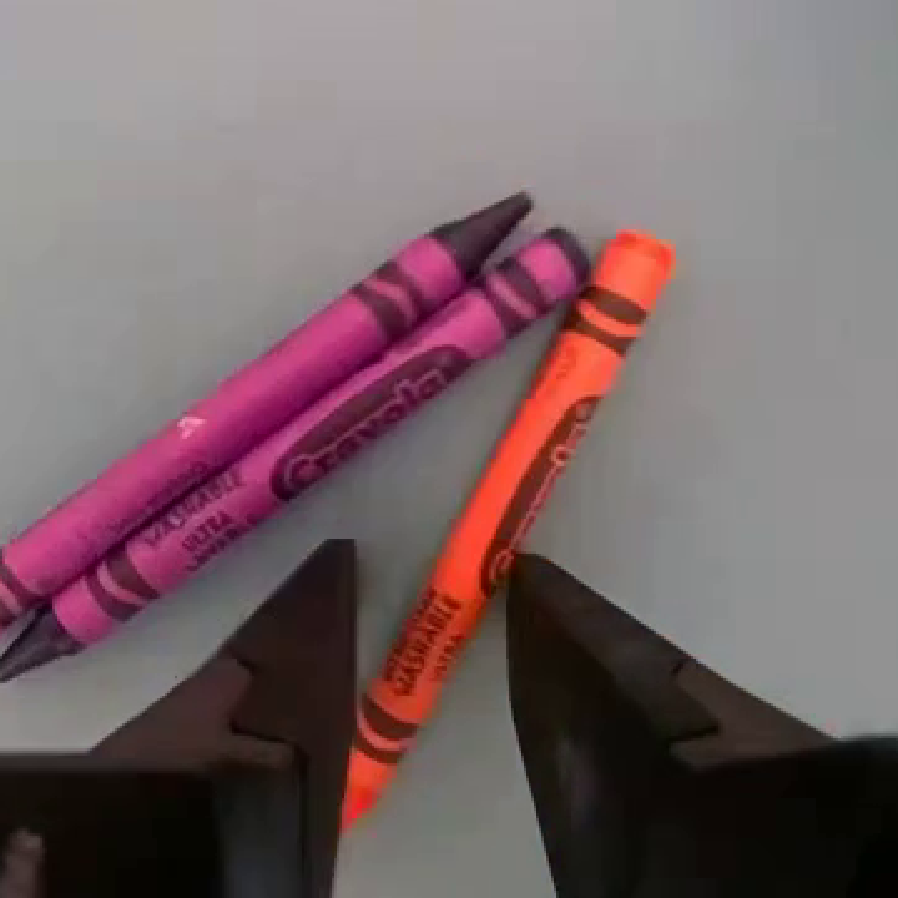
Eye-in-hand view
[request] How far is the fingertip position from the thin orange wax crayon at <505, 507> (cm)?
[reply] 1.7
